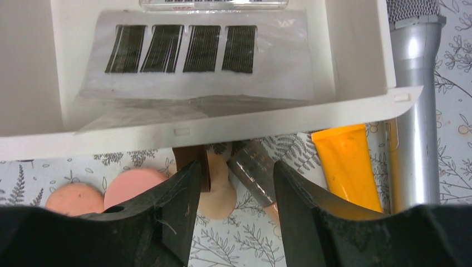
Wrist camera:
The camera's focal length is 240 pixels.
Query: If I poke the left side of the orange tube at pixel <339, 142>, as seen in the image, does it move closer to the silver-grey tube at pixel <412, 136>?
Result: yes
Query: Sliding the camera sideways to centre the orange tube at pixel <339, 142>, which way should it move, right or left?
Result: right
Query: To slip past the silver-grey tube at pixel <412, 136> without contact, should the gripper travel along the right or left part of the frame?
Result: left
